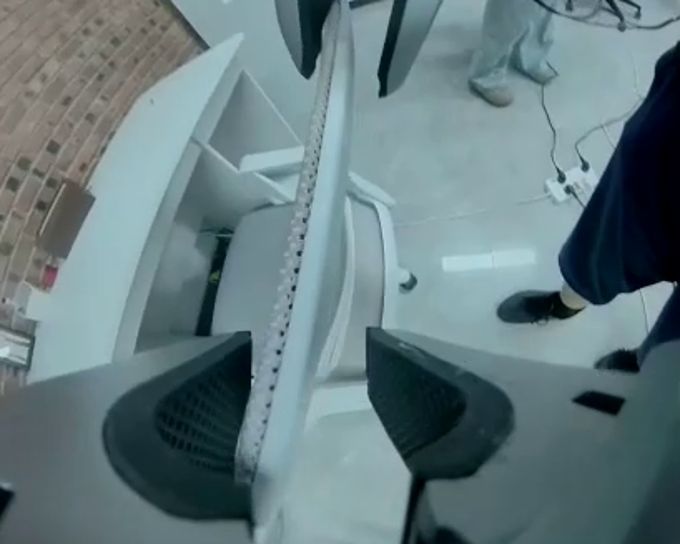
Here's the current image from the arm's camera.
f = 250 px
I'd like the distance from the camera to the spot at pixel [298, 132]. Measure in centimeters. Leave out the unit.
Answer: 124.9
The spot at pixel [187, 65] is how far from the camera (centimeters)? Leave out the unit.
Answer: 52.7
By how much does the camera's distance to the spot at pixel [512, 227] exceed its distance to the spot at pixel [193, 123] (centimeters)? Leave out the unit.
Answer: 41.2
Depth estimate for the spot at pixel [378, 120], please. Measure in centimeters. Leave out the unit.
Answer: 108.5
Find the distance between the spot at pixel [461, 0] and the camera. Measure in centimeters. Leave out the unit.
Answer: 105.8
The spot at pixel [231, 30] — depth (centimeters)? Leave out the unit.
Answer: 79.3
